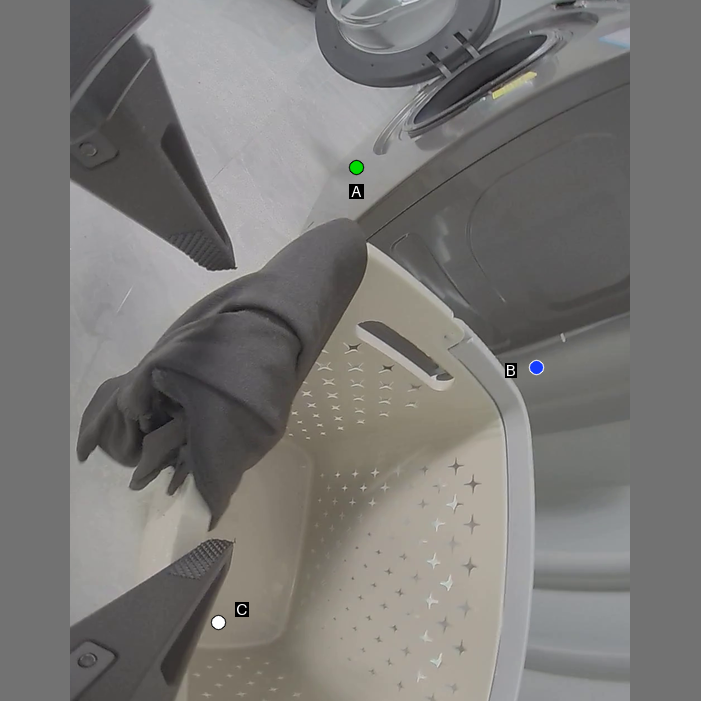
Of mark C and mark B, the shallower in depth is mark C.
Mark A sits 22.0 inches from the camera.
